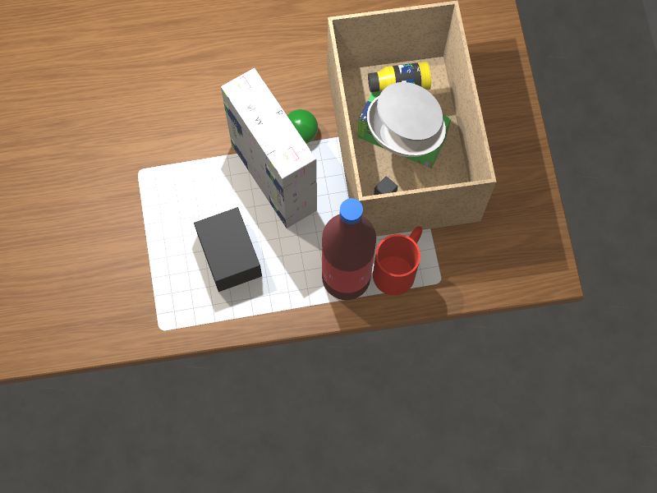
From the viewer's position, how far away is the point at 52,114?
182.3 centimetres

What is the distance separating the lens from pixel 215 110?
1.828 m

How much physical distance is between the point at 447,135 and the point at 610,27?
3.271ft

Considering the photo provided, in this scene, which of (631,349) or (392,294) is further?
(631,349)

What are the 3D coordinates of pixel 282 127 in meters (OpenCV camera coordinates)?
(-0.066, -0.169, 1.588)

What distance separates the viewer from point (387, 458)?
7.561 feet

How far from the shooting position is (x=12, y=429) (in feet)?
7.607

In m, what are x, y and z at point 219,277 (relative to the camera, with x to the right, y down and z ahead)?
(-0.163, 0.046, 1.678)

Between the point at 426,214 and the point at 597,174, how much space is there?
938 millimetres

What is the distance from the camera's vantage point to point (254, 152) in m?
1.653

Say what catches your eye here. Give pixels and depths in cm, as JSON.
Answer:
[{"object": "ball", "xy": [304, 124], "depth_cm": 176.0}, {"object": "bottle", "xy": [401, 75], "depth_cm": 172.3}]

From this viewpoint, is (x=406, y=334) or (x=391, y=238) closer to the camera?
(x=391, y=238)

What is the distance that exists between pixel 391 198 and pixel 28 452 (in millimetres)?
1110

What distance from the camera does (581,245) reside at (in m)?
2.455

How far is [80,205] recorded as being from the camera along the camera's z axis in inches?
69.82

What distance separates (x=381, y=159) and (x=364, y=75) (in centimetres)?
15.3

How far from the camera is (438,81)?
1843 millimetres

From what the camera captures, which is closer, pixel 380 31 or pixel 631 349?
pixel 380 31
